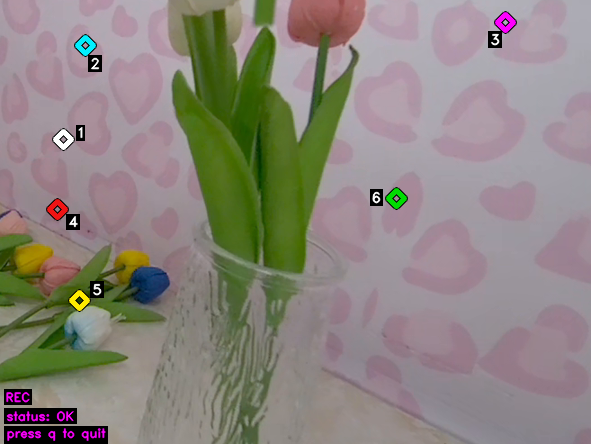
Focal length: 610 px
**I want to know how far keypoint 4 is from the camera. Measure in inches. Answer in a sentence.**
I'd estimate 28.7 inches.

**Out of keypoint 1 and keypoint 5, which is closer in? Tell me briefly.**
Looks like keypoint 5.

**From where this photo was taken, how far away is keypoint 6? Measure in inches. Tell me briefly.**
23.3 inches or so.

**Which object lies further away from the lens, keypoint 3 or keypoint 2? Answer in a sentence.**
Keypoint 2 is deeper.

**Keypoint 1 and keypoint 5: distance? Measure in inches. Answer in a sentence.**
My estimate is 9.6 inches.

